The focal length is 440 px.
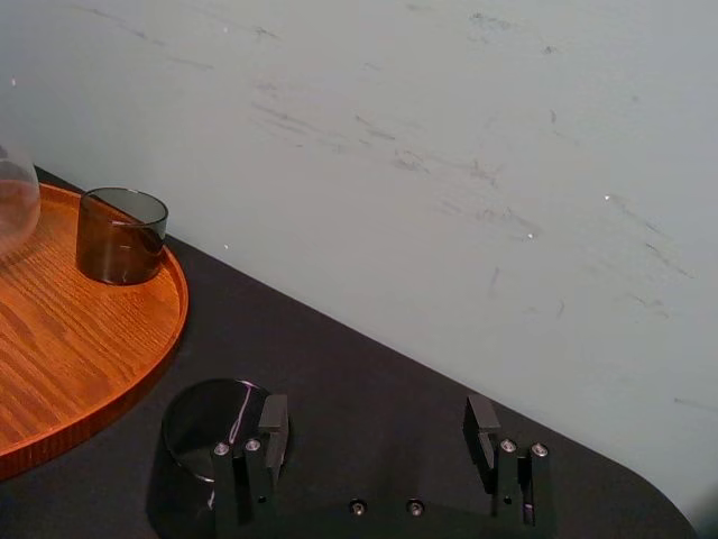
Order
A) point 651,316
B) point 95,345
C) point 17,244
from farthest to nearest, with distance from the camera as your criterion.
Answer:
point 651,316 > point 17,244 > point 95,345

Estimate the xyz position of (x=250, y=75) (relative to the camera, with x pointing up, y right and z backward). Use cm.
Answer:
(18.0, -10.0, -39.5)

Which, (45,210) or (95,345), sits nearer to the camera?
(95,345)

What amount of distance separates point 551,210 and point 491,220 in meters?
0.048

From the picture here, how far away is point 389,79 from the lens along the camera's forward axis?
0.363 metres

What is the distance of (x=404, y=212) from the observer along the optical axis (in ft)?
1.298

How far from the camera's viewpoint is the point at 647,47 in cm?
31.0

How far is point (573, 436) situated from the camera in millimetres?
419

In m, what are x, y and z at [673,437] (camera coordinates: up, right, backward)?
(-0.145, 0.281, -0.394)

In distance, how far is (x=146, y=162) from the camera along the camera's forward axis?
1.500 ft

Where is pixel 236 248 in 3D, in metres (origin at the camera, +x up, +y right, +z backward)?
(0.029, -0.130, -0.458)

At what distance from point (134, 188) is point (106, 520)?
357 mm

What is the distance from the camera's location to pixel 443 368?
0.434 m

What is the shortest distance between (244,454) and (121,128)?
0.424m

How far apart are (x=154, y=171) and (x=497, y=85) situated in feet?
1.130

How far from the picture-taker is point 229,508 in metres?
0.137

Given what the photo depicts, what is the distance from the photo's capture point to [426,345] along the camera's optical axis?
431 millimetres

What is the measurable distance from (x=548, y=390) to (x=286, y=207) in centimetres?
30.2

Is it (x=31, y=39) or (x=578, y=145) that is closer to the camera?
(x=578, y=145)

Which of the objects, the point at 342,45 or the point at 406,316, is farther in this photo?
the point at 406,316

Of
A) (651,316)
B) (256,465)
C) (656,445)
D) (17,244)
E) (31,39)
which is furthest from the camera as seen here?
(31,39)

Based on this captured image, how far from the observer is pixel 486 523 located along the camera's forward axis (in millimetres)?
122

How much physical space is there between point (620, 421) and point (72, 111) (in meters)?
0.629
